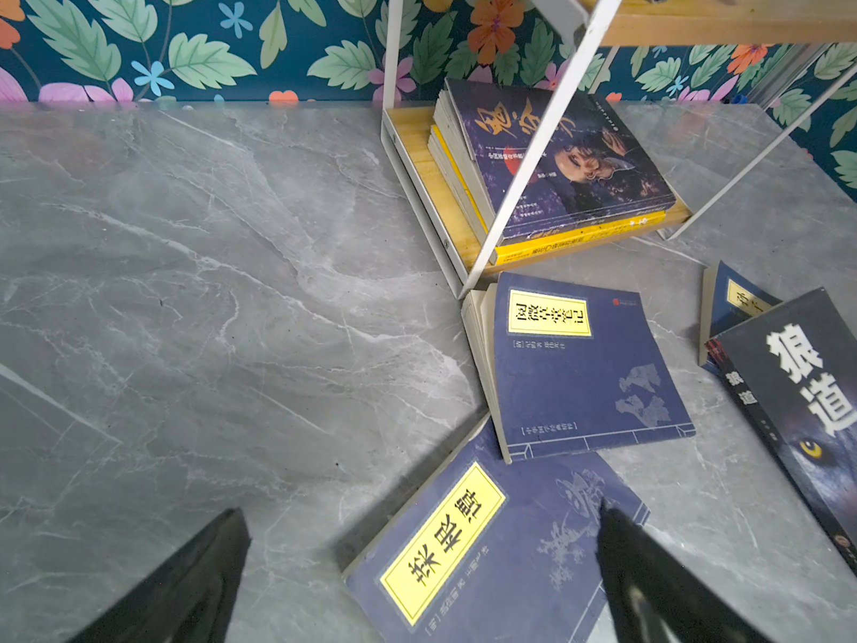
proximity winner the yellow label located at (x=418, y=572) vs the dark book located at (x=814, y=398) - The yellow label.
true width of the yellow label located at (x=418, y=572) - 32 mm.
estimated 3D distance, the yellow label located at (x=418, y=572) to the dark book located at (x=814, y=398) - 382 mm.
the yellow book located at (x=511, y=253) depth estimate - 297 mm.
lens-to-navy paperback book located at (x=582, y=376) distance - 291 mm.
